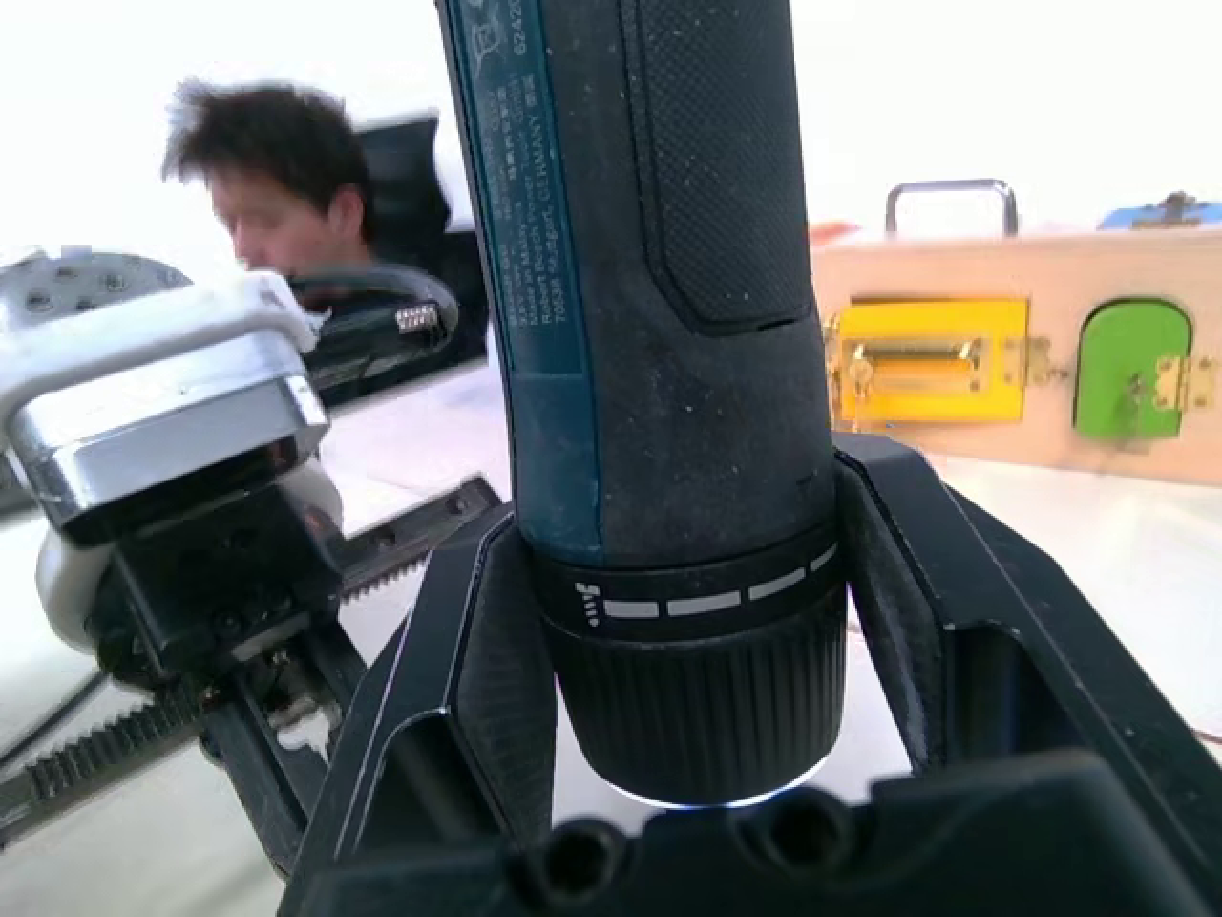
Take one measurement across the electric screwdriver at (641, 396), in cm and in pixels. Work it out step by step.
True size ≈ 3.4 cm
Edges: (509, 409), (824, 379)
Size in pixels = √((824 - 509)² + (409 - 379)²) = 316 px
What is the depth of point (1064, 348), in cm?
35.9
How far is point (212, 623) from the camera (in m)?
0.132
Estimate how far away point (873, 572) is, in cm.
7.6
